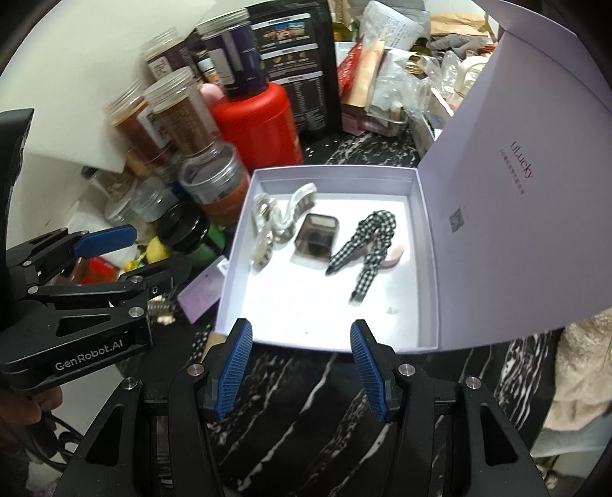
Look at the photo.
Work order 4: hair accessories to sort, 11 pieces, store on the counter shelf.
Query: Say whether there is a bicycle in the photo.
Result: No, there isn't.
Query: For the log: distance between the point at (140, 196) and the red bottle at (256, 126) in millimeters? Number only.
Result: 185
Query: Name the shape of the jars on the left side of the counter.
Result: Cylindrical
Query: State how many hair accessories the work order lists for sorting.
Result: 11 pieces
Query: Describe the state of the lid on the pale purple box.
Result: The lid is open.
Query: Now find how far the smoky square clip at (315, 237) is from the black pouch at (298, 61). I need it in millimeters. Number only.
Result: 264
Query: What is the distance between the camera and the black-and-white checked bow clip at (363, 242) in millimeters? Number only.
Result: 258
